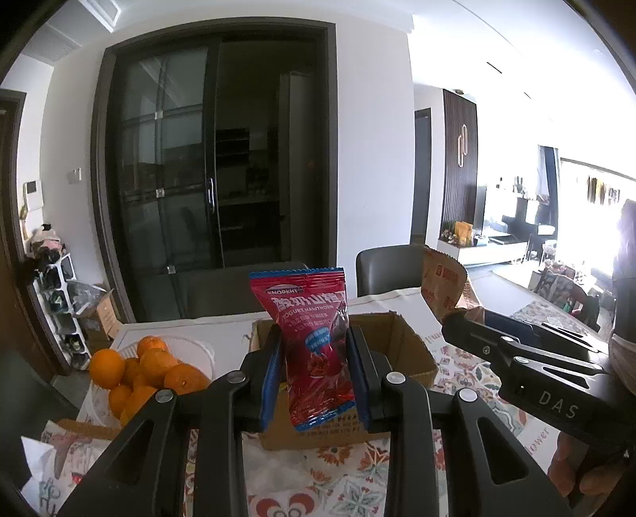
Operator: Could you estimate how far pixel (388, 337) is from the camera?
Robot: About 394 mm.
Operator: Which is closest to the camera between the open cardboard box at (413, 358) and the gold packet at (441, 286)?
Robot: The gold packet.
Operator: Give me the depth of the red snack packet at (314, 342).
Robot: About 101 mm.
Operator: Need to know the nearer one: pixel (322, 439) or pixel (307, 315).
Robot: Pixel (307, 315).
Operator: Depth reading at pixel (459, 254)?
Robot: About 2400 mm.
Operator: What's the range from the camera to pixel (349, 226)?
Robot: About 1535 mm.
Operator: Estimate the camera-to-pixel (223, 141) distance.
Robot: About 1317 mm.
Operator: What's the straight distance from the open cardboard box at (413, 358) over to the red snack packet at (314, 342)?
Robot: About 282 mm.
